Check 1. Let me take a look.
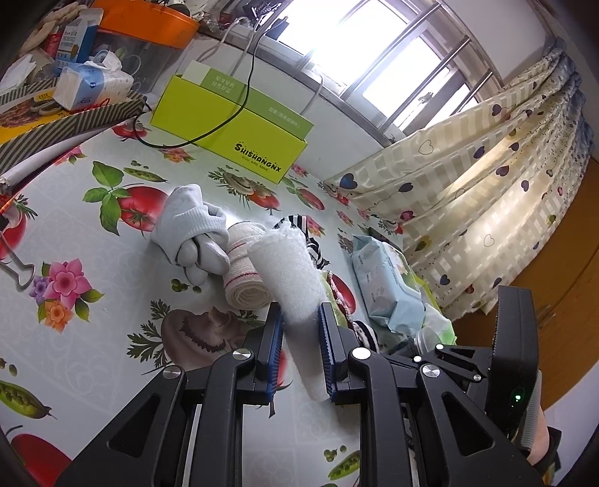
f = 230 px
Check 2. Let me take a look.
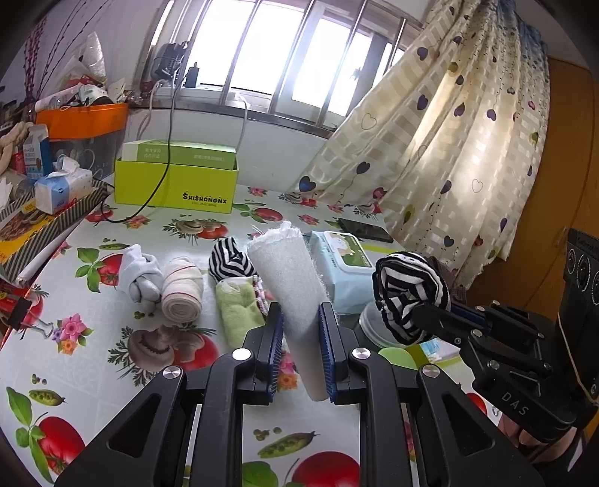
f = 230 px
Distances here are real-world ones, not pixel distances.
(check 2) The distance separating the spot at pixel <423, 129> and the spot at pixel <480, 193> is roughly fourteen inches.
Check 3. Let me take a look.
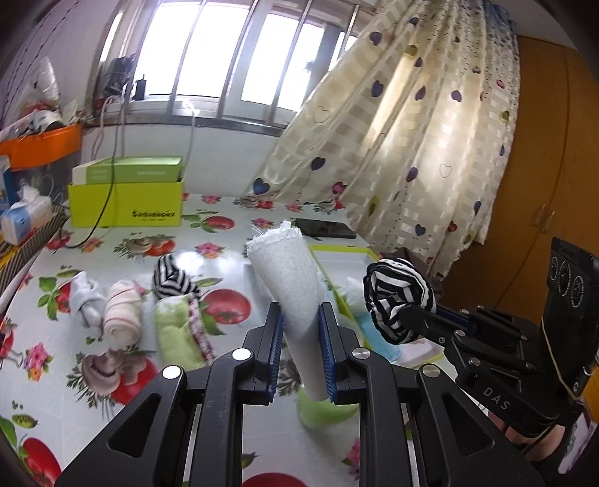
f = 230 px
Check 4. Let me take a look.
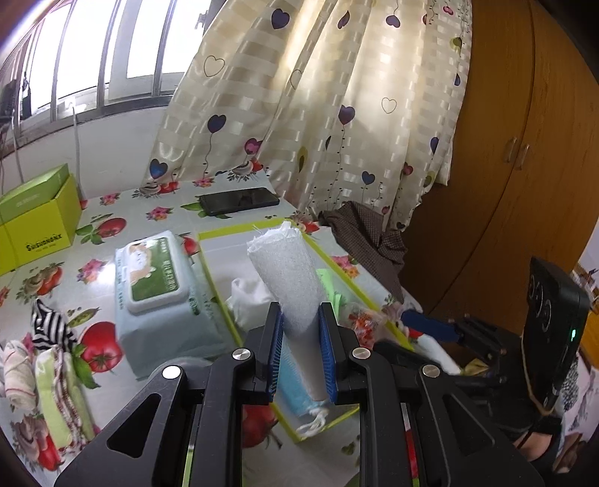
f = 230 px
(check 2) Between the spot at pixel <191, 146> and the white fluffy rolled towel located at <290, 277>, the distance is sixteen inches.
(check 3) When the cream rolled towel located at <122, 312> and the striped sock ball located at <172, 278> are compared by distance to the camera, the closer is the cream rolled towel.
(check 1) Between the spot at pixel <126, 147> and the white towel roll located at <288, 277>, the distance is eleven inches.
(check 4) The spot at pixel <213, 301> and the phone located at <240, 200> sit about ten inches from each other.
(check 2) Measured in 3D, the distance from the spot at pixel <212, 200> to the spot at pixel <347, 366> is seventeen inches.
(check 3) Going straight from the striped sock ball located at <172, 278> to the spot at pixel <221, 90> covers twenty inches.
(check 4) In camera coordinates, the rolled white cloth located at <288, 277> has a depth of four inches.
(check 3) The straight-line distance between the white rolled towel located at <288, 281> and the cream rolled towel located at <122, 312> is eight inches.
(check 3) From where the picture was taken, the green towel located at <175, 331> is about eight inches away.
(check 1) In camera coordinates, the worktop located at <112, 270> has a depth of five inches.
